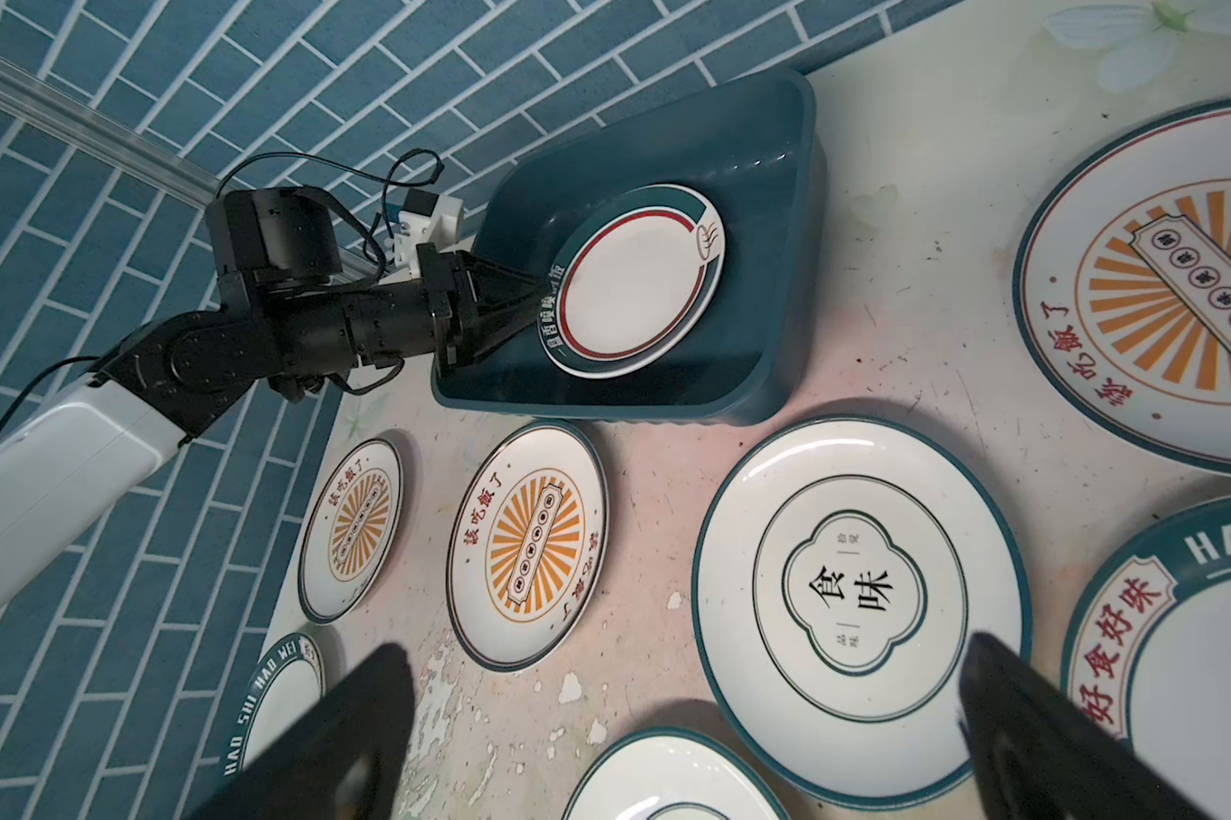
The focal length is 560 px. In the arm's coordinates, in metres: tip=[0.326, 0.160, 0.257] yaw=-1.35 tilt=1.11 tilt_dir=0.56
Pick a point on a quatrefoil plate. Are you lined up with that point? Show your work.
Quatrefoil plate: pixel (857, 602)
Going straight down, the gripper lands at: (957, 689)
Error right in the image: about -0.042 m
Error up in the image: about 0.040 m
Image right, in the arm's axes = (cos(yaw), sin(yaw)) = (cos(-1.35), sin(-1.35)) = (0.219, -0.976)
Image up, in the arm's axes = (-sin(yaw), cos(yaw)) = (0.976, 0.219)
Move = error right * image right + error up * image up = -0.042 * (0.219, -0.976) + 0.040 * (0.976, 0.219) = (0.030, 0.050) m
Goal = tip + move = (0.326, 0.160) + (0.030, 0.050) = (0.356, 0.210) m
Length of the move = sqrt(0.030^2 + 0.050^2) = 0.058 m
Lined up (within 0.02 m)? 0.058 >= 0.02, so no
